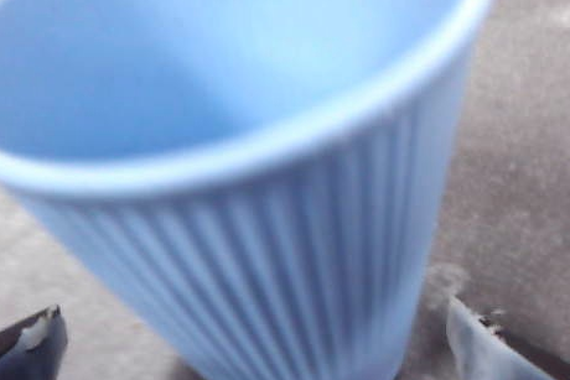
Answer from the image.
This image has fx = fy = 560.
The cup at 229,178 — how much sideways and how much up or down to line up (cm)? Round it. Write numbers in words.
Zero centimetres to the left / five centimetres up
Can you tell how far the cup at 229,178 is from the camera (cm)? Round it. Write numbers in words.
Six centimetres
